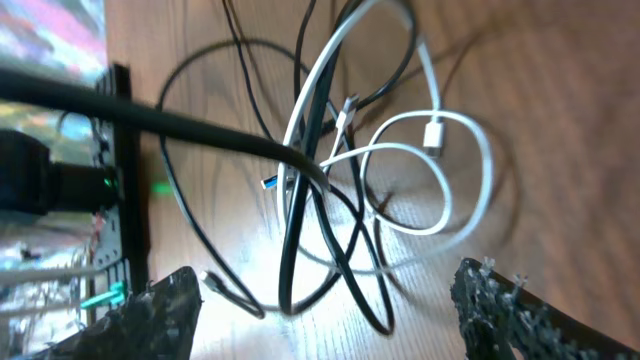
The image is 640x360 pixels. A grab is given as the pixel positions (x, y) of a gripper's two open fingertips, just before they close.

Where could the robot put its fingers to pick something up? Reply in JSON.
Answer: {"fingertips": [[340, 285], [375, 276]]}

